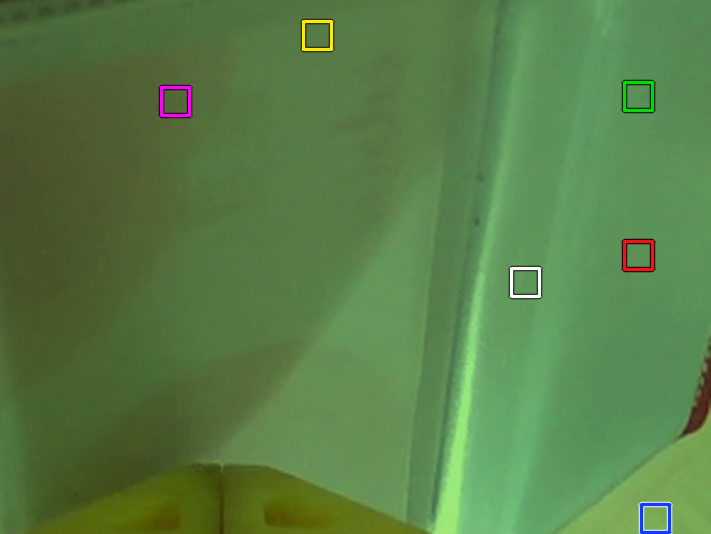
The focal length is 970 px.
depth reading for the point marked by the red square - 141 millimetres
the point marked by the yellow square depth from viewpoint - 86 millimetres
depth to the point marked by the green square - 123 millimetres
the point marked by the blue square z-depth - 226 millimetres
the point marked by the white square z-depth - 125 millimetres
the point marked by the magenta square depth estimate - 78 millimetres
